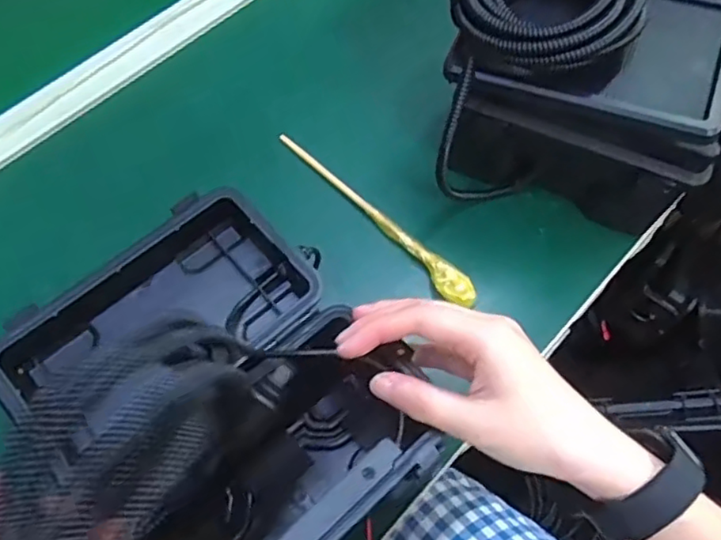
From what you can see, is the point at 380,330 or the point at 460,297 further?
the point at 460,297

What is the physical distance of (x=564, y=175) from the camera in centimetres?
46.4

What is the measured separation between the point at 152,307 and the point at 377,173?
0.220 meters

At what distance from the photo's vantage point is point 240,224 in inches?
16.70

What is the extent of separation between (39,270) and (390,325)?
0.309 metres

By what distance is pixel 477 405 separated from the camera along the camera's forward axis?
1.039ft

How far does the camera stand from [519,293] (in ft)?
1.649

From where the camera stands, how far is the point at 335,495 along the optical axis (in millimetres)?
315

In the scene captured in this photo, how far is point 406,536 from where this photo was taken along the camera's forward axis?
1.814 ft

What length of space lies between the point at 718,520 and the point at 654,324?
41.0 cm

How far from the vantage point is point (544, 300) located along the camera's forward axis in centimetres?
49.7

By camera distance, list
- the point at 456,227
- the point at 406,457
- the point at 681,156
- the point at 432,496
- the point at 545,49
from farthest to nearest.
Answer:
the point at 432,496 → the point at 456,227 → the point at 681,156 → the point at 545,49 → the point at 406,457

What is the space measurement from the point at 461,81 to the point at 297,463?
262mm

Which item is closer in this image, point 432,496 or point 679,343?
point 432,496

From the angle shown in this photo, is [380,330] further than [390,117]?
No

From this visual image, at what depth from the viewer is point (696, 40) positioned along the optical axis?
0.396 metres

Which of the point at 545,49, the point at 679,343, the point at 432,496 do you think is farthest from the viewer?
the point at 679,343

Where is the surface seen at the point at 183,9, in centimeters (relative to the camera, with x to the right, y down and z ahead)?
(-16.1, -23.7, 57.4)

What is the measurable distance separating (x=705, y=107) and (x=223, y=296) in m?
0.311

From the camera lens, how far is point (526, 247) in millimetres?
493

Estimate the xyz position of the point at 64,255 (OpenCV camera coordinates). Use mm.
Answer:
(-235, -11, 501)

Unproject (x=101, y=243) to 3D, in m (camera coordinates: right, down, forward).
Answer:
(-0.212, -0.021, 0.518)

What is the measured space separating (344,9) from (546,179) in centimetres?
25.3
